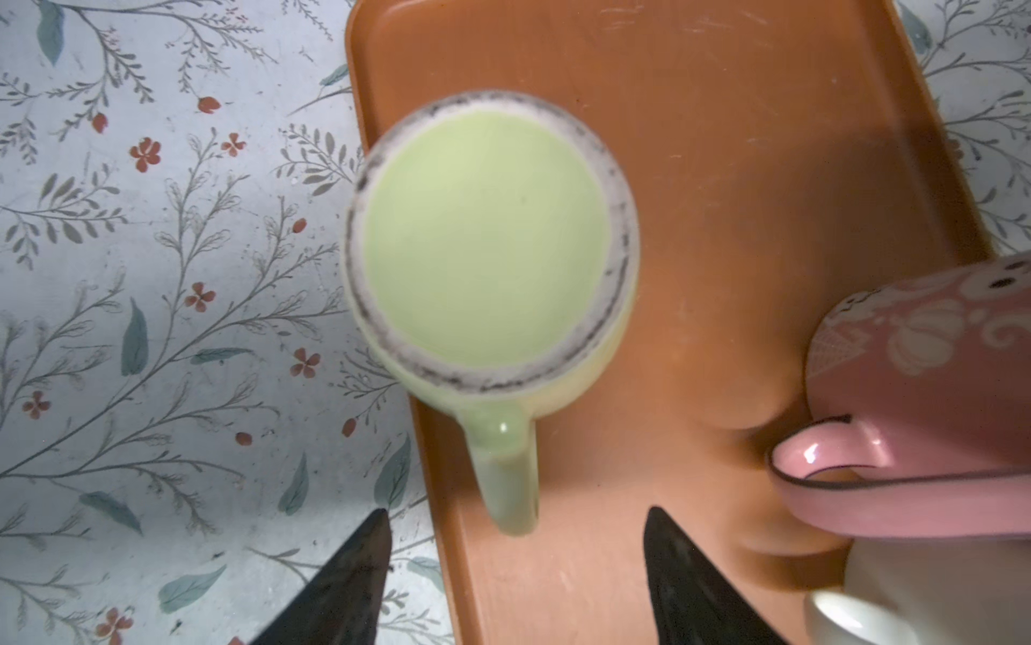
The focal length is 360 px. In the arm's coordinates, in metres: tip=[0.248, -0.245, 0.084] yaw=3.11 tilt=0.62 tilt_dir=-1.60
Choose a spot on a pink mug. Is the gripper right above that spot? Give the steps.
Pink mug: at (918, 361)
Spot straight below the gripper: (513, 469)
Gap right in the picture ~ 0.136 m
Gap up in the picture ~ 0.042 m
Picture right, in the arm's axes = (cos(yaw), sin(yaw)) = (cos(3.11), sin(3.11)) = (-1.000, 0.032)
Picture up, in the arm's axes = (-sin(yaw), cos(yaw)) = (-0.032, -1.000)
Move = gap right * picture right + gap up * picture up = 0.136 * (-1.000, 0.032) + 0.042 * (-0.032, -1.000) = (-0.137, -0.038) m
Goal = tip + move = (0.248, -0.245) + (-0.137, -0.038) = (0.111, -0.283) m
Length of the move = sqrt((-0.137)**2 + (-0.038)**2) = 0.142 m
Lined up (within 0.02 m)? 0.142 >= 0.02, so no
